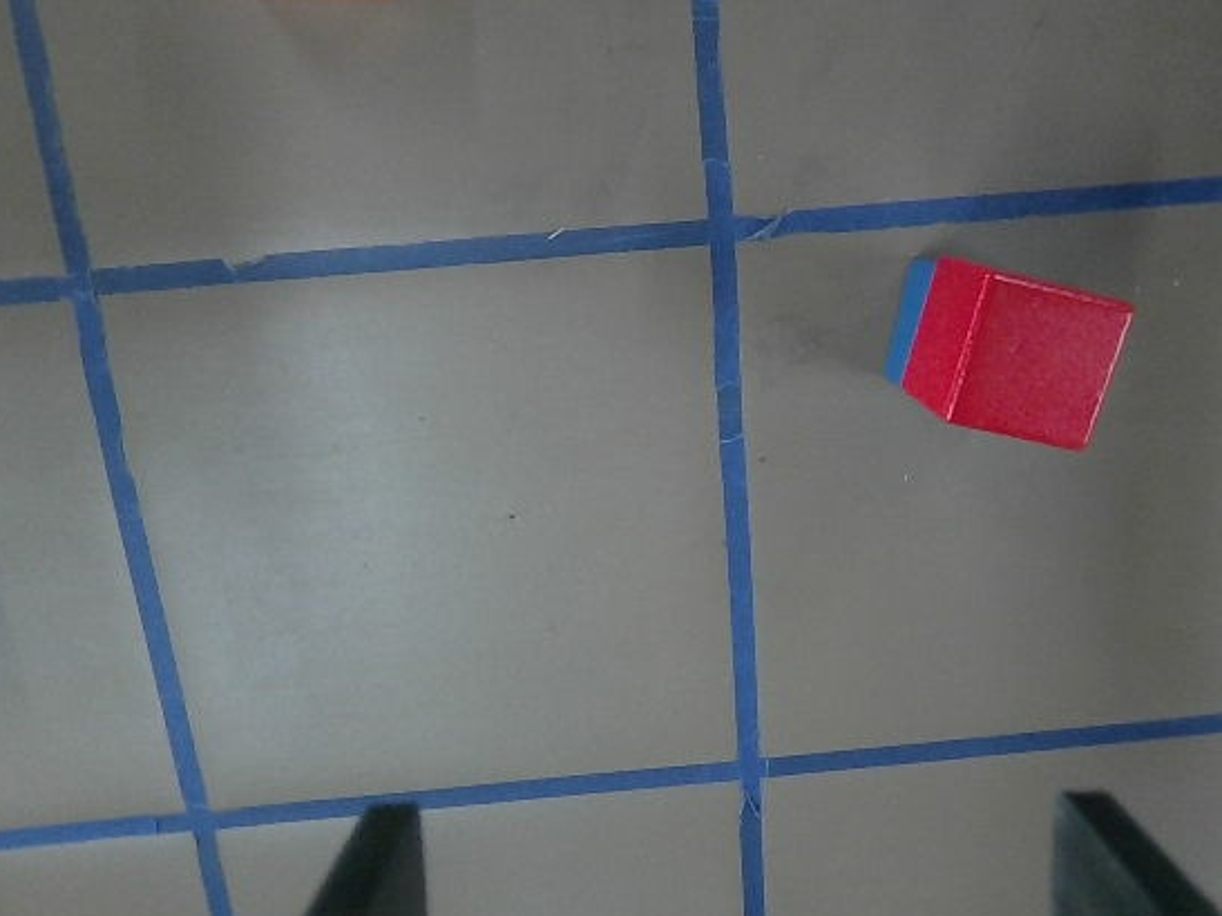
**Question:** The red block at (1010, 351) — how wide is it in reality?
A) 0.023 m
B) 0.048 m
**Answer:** B)

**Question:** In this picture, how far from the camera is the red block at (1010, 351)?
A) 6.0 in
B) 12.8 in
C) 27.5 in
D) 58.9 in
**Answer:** B)

